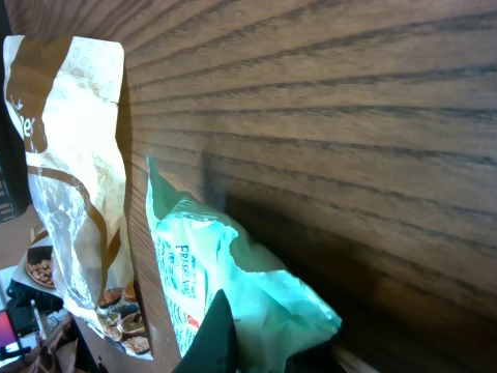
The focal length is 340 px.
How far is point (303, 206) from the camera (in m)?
0.09
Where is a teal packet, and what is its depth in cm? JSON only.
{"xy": [210, 259], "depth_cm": 8.8}
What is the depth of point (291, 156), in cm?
8.9
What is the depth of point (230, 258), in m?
0.08
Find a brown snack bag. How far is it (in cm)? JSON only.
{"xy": [63, 72], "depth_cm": 17.1}
